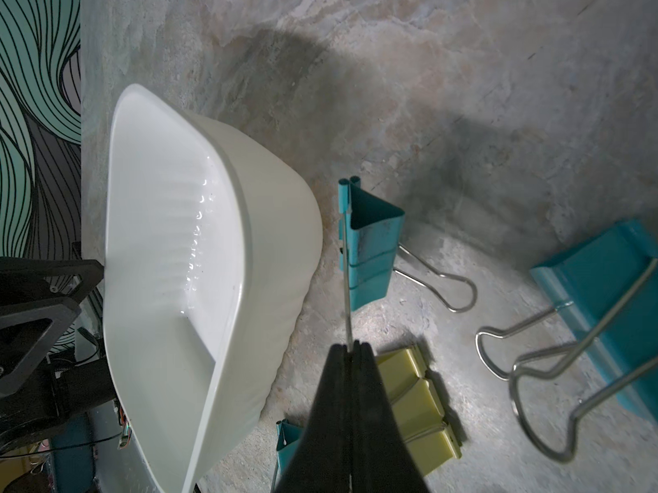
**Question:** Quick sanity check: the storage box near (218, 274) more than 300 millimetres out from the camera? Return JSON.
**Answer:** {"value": false}

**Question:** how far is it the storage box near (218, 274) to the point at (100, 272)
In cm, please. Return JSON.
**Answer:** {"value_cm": 9.4}

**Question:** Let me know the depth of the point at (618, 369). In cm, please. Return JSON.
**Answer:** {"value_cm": 7.2}

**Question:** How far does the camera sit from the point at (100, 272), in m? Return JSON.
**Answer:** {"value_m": 0.233}

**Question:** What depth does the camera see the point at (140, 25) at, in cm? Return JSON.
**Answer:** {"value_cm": 29.9}

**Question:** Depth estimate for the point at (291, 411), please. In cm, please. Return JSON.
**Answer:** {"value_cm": 19.4}

